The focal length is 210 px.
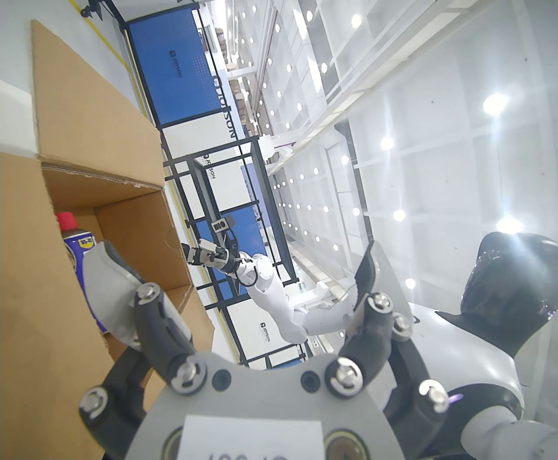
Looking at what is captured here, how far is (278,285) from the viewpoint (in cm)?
65.4

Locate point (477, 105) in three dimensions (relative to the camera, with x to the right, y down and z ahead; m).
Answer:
(3.608, -2.193, 3.231)

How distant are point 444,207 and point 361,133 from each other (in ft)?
8.92

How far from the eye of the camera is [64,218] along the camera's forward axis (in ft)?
0.96

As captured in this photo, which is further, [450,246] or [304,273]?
[304,273]

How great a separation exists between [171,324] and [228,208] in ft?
10.37

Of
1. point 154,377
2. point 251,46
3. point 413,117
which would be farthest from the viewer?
point 251,46

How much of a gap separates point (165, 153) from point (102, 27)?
1.47 meters

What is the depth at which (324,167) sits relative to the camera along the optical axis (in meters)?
6.38

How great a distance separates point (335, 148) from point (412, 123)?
208.3 centimetres

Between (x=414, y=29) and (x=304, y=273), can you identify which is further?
(x=304, y=273)

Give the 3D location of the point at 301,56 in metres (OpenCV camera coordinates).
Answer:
(0.869, -4.359, 4.946)

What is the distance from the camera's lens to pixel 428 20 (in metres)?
2.94

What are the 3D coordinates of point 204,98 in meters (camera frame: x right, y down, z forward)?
(-0.854, -1.863, 2.814)

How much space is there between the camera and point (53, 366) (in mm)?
118

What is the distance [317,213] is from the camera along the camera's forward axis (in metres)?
7.17

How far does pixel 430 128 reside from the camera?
4031mm

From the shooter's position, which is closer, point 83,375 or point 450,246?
point 83,375

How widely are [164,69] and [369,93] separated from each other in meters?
4.61

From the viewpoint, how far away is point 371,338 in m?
0.07

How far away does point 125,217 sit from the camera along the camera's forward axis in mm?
444

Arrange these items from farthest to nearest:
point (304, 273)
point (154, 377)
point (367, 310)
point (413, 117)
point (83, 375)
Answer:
1. point (304, 273)
2. point (413, 117)
3. point (154, 377)
4. point (83, 375)
5. point (367, 310)

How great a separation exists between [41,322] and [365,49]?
19.378 feet
